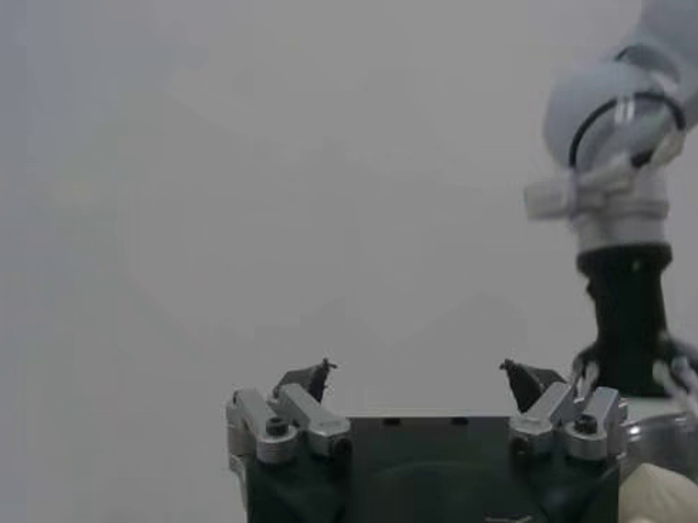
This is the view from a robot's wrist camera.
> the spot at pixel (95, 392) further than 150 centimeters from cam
No
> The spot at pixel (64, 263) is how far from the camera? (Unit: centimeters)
62.1 centimeters
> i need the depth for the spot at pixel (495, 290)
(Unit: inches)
25.4 inches
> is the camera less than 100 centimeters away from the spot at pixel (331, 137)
Yes
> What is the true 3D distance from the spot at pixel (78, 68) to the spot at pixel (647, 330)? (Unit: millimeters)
695 millimeters
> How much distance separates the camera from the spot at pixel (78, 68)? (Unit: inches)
24.5 inches
